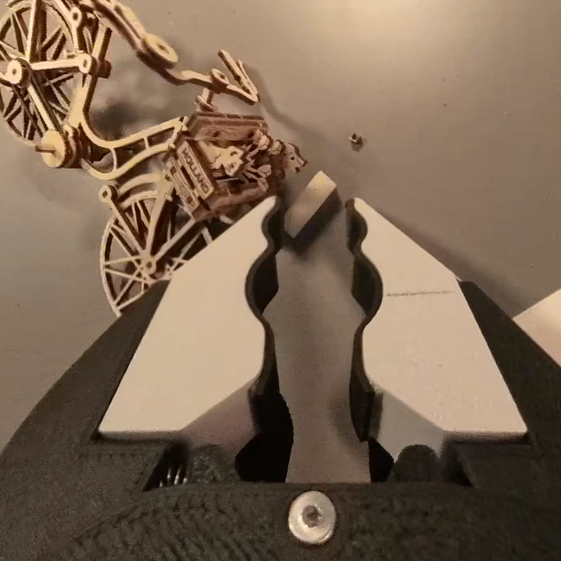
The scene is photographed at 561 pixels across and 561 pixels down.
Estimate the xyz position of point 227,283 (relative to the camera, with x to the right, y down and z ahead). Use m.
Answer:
(-0.011, 0.000, 0.097)

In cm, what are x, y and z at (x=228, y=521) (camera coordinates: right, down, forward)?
(-0.6, 2.9, 5.4)

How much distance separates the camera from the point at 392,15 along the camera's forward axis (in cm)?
15.2

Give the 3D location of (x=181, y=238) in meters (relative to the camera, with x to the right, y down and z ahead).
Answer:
(-0.039, -0.018, 0.168)

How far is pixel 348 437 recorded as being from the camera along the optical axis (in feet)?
0.493

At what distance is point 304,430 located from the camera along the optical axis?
6.20 inches

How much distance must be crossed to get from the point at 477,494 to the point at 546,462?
0.049 ft

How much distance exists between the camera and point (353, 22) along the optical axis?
15.9 centimetres

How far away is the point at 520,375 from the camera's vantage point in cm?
7.1

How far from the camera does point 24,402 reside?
21.9cm

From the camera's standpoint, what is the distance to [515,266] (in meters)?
0.129

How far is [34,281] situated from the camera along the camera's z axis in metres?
0.224

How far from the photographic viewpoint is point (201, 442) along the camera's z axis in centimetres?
6.9
